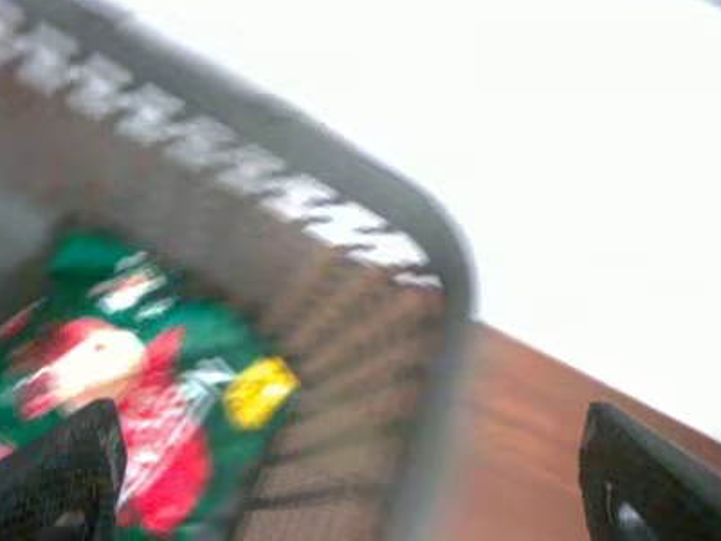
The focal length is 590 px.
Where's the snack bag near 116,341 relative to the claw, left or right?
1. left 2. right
1.
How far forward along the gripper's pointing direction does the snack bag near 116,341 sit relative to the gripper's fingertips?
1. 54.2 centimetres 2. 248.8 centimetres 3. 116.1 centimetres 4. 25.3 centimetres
4.
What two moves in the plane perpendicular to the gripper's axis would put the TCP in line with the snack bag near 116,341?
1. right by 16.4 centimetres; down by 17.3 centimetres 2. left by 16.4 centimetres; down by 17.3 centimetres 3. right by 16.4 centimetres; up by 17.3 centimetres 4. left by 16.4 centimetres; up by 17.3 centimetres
2.
